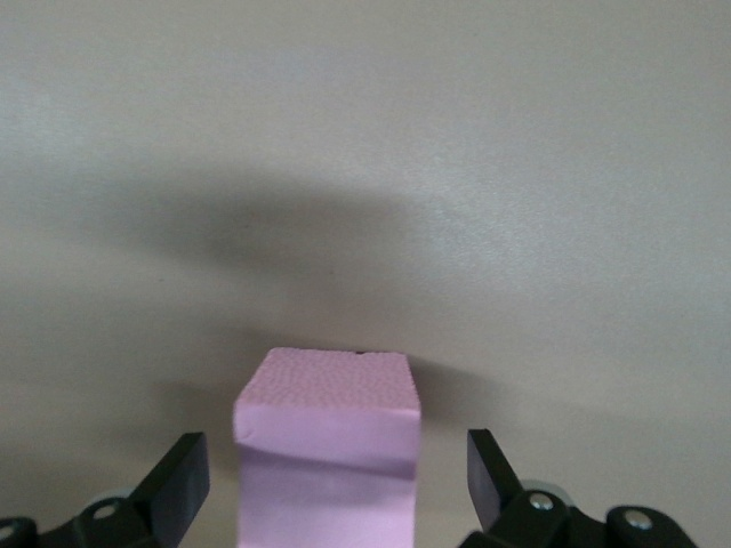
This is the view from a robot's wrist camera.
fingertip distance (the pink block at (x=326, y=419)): 28 mm.
